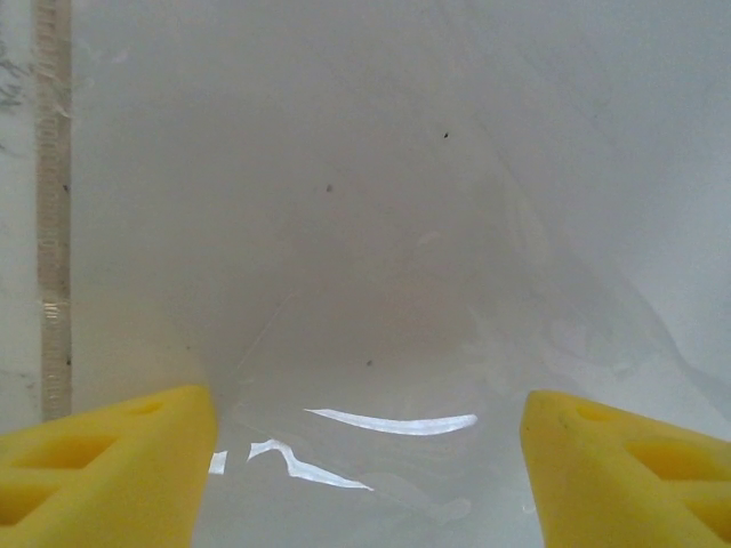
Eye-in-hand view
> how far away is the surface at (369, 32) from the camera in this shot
84 mm
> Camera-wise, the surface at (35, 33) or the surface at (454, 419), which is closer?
The surface at (35, 33)
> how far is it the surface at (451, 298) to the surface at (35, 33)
90 mm
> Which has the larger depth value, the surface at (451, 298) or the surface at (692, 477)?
The surface at (451, 298)
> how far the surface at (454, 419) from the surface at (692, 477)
52 mm
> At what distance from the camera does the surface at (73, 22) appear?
71 mm
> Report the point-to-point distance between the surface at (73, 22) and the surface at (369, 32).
50 mm
